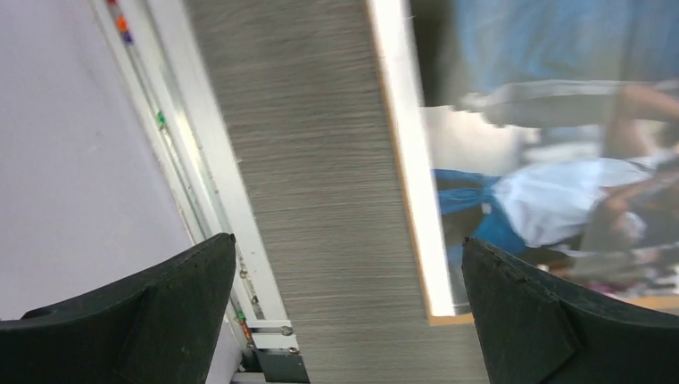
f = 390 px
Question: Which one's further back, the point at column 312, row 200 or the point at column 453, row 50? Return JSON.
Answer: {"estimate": "point at column 312, row 200"}

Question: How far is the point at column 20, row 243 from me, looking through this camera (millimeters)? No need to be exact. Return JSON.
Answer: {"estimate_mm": 207}

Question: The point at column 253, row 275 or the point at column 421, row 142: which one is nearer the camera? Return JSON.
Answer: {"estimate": "point at column 421, row 142"}

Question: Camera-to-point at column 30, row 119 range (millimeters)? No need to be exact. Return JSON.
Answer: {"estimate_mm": 218}

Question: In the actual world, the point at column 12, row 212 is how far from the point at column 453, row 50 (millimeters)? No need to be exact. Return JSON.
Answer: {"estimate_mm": 244}

